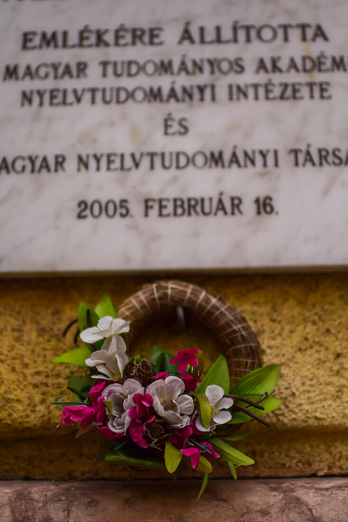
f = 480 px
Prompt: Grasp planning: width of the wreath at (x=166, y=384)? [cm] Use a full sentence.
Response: The width across the wreath at (x=166, y=384) works out to 27.5 centimeters.

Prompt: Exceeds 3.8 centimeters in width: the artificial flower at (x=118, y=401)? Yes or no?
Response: Yes

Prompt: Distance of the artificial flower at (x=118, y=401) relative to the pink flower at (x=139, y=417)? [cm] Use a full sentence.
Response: Taking depth into account, the pink flower at (x=139, y=417) and the artificial flower at (x=118, y=401) are 3.3 centimeters apart.

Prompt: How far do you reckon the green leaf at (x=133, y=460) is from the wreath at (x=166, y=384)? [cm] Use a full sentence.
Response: Between the green leaf at (x=133, y=460) and the wreath at (x=166, y=384), the distance is 9.5 centimeters.

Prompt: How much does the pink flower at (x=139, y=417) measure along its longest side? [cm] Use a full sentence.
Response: The object referred to as the pink flower at (x=139, y=417) is roughly 5.7 centimeters long.

